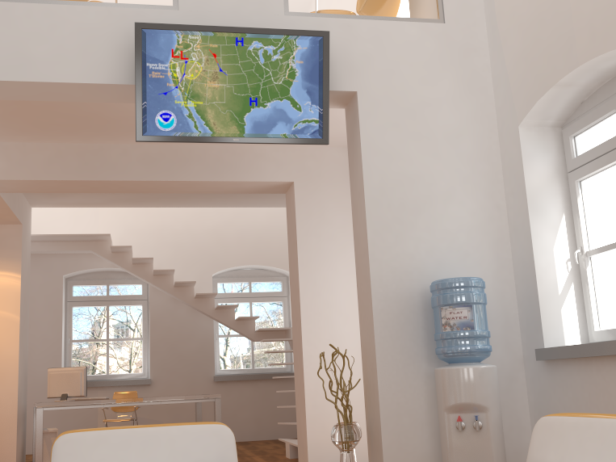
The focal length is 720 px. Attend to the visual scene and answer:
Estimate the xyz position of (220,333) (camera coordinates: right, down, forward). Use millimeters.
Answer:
(-1642, 1904, 13272)

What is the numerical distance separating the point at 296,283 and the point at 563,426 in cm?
481

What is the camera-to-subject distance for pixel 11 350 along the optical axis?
8701mm

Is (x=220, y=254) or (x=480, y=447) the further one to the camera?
(x=220, y=254)

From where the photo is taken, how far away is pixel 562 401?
15.8 feet

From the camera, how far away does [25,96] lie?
17.0 feet

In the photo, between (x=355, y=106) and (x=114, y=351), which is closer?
(x=355, y=106)

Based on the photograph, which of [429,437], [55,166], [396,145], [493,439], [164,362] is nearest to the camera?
[493,439]

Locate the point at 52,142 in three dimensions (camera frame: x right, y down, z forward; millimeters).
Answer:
(-2639, -915, 7317)

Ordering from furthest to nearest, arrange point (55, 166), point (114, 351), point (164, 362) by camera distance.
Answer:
point (114, 351) > point (164, 362) > point (55, 166)

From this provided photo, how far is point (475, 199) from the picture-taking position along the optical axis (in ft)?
18.0

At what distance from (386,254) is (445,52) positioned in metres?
1.72

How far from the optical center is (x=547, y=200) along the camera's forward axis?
5.27 metres

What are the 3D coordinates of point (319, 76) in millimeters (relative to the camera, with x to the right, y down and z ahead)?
(81, -1125, 5228)

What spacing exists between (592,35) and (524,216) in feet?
4.49

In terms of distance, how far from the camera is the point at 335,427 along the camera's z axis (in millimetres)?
4923

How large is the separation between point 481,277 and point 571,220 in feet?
2.47

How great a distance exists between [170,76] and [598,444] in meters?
3.58

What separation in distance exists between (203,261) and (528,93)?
23.4 feet

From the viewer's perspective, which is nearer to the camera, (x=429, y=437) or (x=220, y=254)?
(x=429, y=437)

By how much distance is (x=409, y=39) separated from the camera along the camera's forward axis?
567 cm

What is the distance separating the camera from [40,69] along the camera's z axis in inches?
196

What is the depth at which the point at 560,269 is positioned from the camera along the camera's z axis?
5174 millimetres
